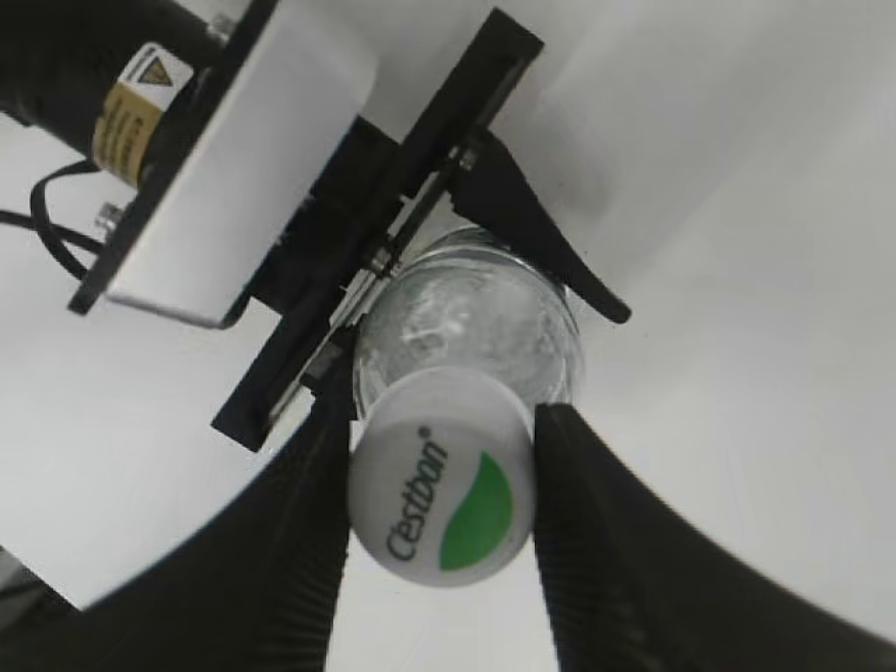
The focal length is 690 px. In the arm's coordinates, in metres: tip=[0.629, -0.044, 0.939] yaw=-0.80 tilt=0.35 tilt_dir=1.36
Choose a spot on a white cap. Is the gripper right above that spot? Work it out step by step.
White cap: pixel (443, 462)
Spot straight below the gripper: (444, 454)
Gap right in the image ≈ 0.004 m
Gap up in the image ≈ 0.007 m
Image right, in the arm's axes = (cos(yaw), sin(yaw)) = (cos(-0.80), sin(-0.80)) = (0.697, -0.717)
Image up, in the arm's axes = (-sin(yaw), cos(yaw)) = (0.717, 0.697)
Move = gap right · image right + gap up · image up = 0.004 · (0.697, -0.717) + 0.007 · (0.717, 0.697) = (0.008, 0.002) m
Goal = tip + move = (0.629, -0.044) + (0.008, 0.002) = (0.637, -0.042) m
Distance to move = √(0.008² + 0.002²) = 0.008 m
Lined up (within 0.02 m)? 0.008 < 0.02, so yes
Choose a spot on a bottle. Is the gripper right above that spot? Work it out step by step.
Bottle: pixel (468, 343)
Spot straight below the gripper: (444, 454)
Gap right in the image ≈ -0.001 m
Gap up in the image ≈ 0.013 m
Image right, in the arm's axes = (cos(yaw), sin(yaw)) = (cos(-0.80), sin(-0.80)) = (0.697, -0.717)
Image up, in the arm's axes = (-sin(yaw), cos(yaw)) = (0.717, 0.697)
Move = gap right · image right + gap up · image up = -0.001 · (0.697, -0.717) + 0.013 · (0.717, 0.697) = (0.009, 0.010) m
Goal = tip + move = (0.629, -0.044) + (0.009, 0.010) = (0.638, -0.034) m
Distance to move = √(0.009² + 0.010²) = 0.013 m
Lined up (within 0.02 m)? 0.013 < 0.02, so yes
